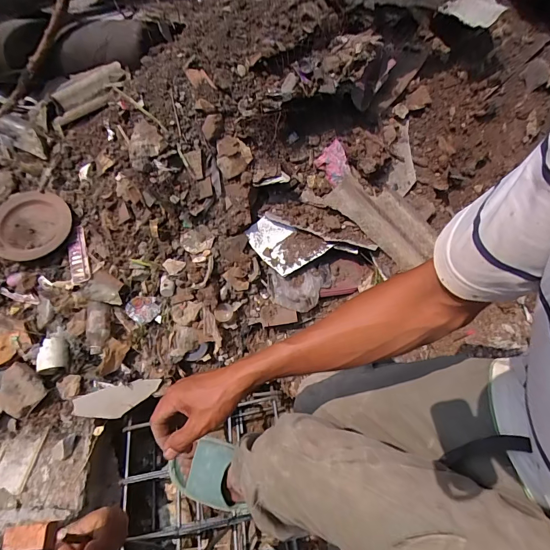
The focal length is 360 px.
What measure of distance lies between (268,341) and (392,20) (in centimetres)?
77.2

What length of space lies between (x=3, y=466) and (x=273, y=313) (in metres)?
0.677

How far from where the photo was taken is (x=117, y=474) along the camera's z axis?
2.855 ft

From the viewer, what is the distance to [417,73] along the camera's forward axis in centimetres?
88.7

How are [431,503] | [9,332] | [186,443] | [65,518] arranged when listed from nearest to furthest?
[431,503]
[186,443]
[65,518]
[9,332]

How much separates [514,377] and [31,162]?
46.95 inches

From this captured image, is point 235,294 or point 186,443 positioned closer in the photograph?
point 186,443

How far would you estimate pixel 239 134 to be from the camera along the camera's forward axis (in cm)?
77.9

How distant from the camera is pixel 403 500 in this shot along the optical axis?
335 mm

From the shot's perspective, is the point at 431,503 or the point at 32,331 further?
the point at 32,331

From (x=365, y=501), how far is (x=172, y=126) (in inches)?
30.46

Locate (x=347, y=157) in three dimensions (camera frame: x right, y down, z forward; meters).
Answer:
(0.167, -0.269, 0.812)

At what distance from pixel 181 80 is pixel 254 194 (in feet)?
0.950

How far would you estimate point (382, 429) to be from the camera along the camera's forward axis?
0.541m

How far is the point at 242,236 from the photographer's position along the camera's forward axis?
83.6 centimetres

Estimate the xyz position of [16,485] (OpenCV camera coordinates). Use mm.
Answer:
(-553, 449, 759)

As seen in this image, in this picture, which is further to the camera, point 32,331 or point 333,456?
point 32,331

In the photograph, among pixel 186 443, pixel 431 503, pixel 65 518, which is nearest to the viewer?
pixel 431 503

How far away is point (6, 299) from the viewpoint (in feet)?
2.860

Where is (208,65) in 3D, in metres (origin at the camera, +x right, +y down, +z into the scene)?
(-0.144, -0.458, 0.776)

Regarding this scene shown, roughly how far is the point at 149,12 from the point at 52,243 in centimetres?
67.6

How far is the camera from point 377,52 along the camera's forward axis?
0.756m

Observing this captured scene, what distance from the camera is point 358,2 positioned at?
738 millimetres
